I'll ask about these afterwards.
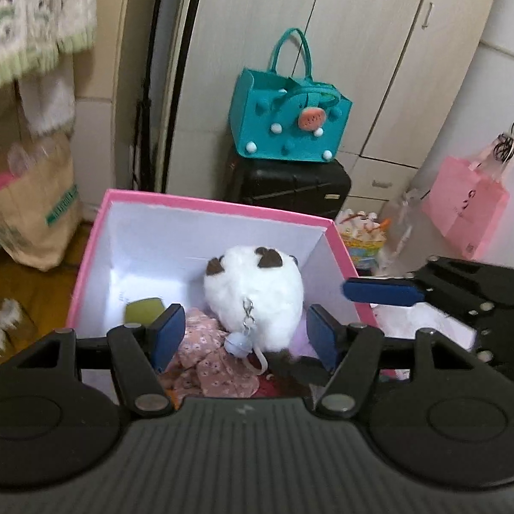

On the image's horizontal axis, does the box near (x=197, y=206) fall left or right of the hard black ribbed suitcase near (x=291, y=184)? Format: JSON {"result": "left"}
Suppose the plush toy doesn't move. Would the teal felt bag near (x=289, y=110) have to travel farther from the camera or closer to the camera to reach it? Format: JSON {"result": "closer"}
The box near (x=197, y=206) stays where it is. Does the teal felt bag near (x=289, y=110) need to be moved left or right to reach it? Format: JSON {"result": "left"}
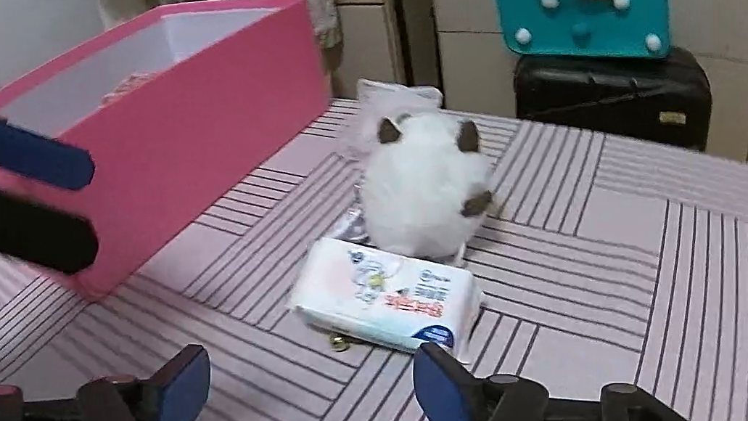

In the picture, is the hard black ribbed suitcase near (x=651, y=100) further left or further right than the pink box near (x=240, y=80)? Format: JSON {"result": "right"}
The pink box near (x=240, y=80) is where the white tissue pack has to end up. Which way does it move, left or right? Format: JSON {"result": "left"}
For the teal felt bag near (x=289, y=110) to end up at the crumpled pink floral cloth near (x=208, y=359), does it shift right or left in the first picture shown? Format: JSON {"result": "left"}
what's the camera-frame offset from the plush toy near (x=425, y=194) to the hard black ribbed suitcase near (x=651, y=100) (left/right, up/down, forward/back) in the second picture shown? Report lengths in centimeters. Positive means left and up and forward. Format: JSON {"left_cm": -48, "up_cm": 20, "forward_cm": 44}
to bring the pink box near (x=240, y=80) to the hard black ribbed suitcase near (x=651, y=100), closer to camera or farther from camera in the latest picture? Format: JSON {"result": "farther"}
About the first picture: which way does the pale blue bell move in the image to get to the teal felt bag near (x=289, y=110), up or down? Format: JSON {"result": "up"}
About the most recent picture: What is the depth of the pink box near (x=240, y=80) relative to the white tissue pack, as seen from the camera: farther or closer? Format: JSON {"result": "farther"}
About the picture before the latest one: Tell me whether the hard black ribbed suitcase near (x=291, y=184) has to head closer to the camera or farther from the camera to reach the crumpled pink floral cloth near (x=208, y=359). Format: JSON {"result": "closer"}
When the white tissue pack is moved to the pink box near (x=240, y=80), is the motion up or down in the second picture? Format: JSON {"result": "up"}
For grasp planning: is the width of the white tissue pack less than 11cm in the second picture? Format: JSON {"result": true}
